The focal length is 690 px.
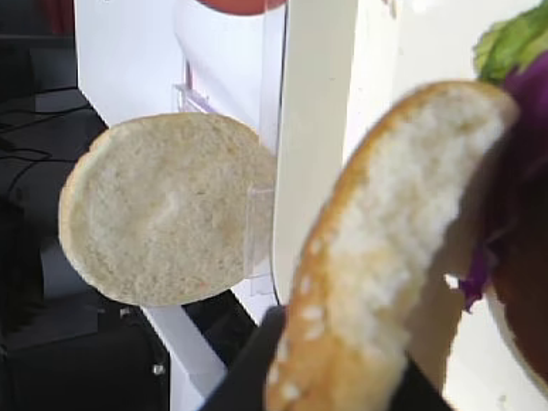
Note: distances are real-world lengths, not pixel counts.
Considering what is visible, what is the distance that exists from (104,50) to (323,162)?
41.5cm

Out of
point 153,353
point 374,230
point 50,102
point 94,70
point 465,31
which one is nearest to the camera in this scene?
point 374,230

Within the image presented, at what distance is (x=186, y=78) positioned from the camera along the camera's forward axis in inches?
16.74

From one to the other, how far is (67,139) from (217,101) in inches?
88.74

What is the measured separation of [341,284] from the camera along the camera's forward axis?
0.267 ft

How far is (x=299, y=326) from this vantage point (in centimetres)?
8.3

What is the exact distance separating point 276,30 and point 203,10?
128 millimetres

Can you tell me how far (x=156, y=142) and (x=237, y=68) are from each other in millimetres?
80

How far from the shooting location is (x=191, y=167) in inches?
11.60

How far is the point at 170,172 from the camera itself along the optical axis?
11.53 inches

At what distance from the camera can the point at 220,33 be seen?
358 millimetres

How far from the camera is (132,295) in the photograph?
0.311m

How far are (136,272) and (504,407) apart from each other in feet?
0.549

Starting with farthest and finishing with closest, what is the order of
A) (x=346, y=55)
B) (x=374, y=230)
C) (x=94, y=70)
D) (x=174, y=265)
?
(x=94, y=70) → (x=174, y=265) → (x=346, y=55) → (x=374, y=230)

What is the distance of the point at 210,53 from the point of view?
14.72 inches

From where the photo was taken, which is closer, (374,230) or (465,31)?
(374,230)

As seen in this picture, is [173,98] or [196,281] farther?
[173,98]

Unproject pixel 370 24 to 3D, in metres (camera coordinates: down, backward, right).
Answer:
(-0.063, -0.238, 0.034)

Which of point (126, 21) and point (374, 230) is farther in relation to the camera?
point (126, 21)

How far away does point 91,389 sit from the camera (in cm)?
44.0

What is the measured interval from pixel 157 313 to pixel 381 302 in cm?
40.9

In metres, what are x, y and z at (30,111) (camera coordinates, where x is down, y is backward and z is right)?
(-0.334, -2.505, -0.852)

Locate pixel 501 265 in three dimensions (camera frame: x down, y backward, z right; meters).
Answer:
(0.014, -0.154, 0.052)
